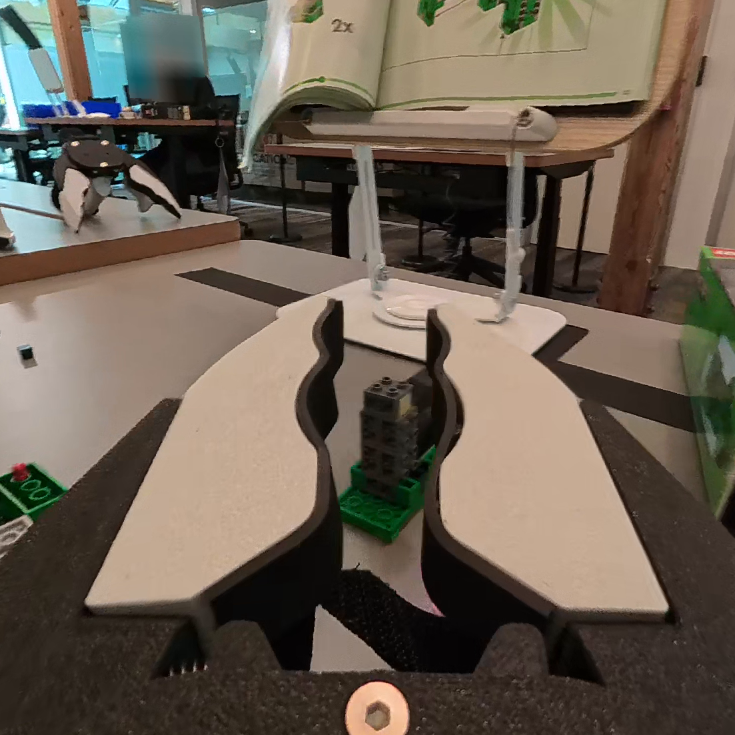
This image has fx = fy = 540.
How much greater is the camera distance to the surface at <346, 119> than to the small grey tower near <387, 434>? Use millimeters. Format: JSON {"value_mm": 182}
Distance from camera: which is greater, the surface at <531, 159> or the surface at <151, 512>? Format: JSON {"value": "surface at <531, 159>"}
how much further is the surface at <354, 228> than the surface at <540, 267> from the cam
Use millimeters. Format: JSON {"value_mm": 722}
